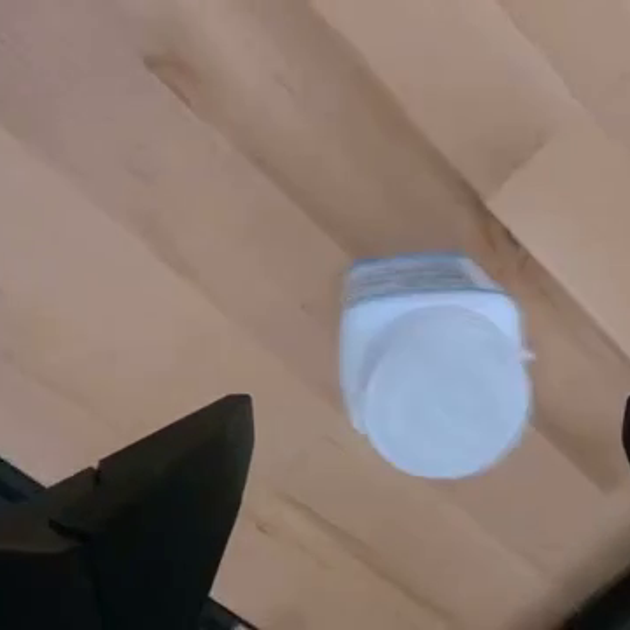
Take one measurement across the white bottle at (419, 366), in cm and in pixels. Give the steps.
Real size ≈ 4.4 cm
Opposite edges: (342, 366), (524, 366)
Size in pixels = 524 - 342 = 182 px
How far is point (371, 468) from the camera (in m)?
0.22
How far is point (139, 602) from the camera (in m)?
0.07
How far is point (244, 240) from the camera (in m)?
0.19
